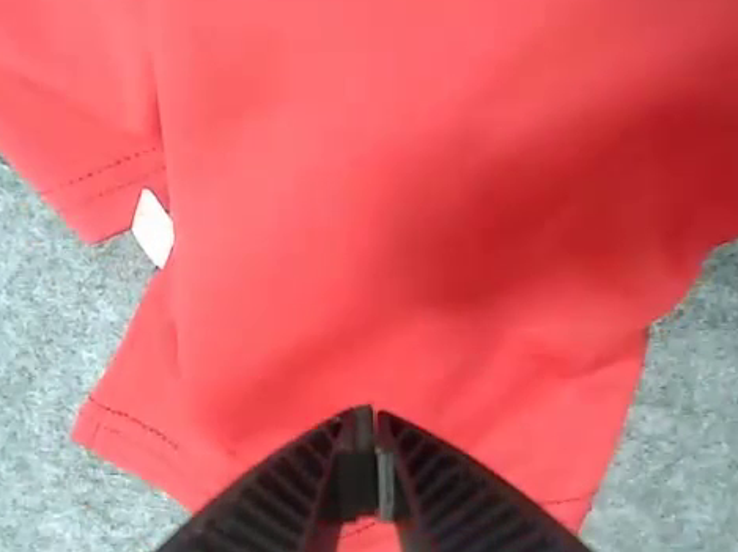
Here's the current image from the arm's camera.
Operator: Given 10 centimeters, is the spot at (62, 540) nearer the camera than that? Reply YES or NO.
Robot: NO
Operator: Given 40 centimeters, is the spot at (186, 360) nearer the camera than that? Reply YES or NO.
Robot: YES
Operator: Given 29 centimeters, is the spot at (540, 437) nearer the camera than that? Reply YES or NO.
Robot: YES
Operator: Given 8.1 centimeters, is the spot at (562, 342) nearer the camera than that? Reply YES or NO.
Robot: NO
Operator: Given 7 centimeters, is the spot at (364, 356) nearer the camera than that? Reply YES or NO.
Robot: NO
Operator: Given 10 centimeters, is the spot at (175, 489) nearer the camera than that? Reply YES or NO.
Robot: NO
